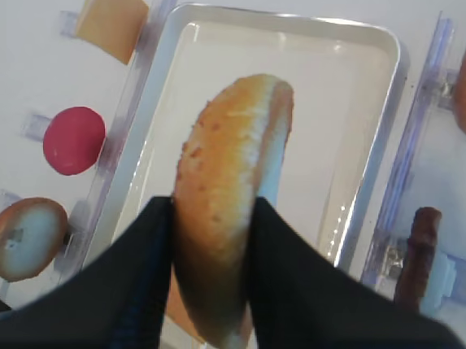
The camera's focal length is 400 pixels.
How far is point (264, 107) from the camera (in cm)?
11.5
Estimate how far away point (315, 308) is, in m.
0.062
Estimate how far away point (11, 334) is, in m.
0.054
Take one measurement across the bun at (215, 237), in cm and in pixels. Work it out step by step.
Actual span ≈ 7.8 cm
Edge pixels: (197, 330), (248, 76)
Span in the image = sqrt((248 - 197)^2 + (330 - 76)^2) = 259 px
